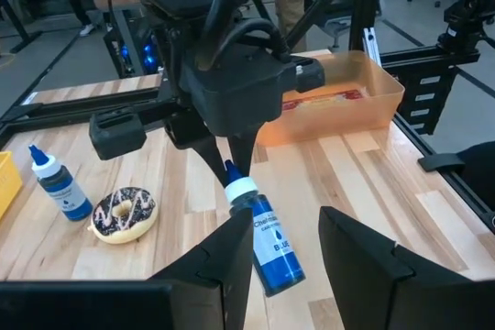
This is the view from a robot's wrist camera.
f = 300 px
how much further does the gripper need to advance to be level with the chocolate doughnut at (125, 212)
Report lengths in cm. The chocolate doughnut at (125, 212): 24.6 cm.
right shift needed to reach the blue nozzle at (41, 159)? No.
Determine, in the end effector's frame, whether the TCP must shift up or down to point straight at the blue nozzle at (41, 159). For pointing at the blue nozzle at (41, 159), the required vertical shift in gripper coordinates is down.
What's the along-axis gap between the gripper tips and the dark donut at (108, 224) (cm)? Estimated 22.0 cm.
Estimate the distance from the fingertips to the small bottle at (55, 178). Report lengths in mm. I estimate 370 mm.
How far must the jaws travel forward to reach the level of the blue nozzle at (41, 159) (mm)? Around 239 mm forward.
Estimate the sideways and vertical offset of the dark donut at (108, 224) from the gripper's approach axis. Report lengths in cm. Aligning the claw with the dark donut at (108, 224) in the gripper frame takes 19.9 cm to the left and 13.3 cm down.
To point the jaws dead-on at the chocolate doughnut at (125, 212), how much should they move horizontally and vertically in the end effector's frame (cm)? Move the gripper 19.0 cm to the left and 13.1 cm down.
